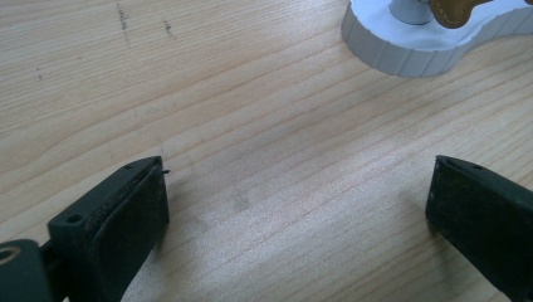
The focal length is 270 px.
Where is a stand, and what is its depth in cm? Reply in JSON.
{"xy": [415, 43], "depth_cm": 11.2}
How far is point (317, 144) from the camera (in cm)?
10.7
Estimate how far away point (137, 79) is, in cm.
12.2
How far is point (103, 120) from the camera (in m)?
0.112
